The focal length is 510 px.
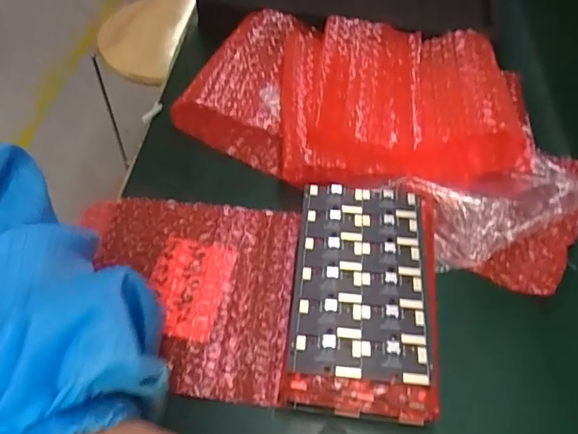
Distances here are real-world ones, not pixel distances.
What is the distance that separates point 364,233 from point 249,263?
0.270ft

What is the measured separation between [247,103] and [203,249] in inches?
5.70

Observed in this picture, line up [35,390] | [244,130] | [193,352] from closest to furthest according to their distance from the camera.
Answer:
1. [35,390]
2. [193,352]
3. [244,130]

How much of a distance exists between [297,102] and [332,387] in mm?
230

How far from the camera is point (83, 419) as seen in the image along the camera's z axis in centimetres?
21.6

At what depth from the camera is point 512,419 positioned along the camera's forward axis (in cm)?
38.0

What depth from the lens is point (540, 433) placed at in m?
0.377

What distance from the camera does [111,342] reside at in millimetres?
218

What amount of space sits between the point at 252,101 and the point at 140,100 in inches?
48.25

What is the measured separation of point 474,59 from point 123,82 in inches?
52.42

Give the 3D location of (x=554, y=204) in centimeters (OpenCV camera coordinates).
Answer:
(18.1, -0.9, 34.9)

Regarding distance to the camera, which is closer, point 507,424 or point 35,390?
point 35,390

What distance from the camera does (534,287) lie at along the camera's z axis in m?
0.338

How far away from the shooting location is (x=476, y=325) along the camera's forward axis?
0.365m

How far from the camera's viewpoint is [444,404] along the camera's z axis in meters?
0.391

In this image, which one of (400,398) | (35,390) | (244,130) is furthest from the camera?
(244,130)

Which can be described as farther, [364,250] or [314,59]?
[314,59]

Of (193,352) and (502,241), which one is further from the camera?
(502,241)

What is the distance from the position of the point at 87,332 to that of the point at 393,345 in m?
0.162

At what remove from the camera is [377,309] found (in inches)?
11.79

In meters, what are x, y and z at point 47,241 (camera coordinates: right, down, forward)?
(-0.118, 0.012, 0.250)

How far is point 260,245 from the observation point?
1.194ft

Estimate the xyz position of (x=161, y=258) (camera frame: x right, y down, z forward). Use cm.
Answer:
(-8.8, 2.8, 35.2)
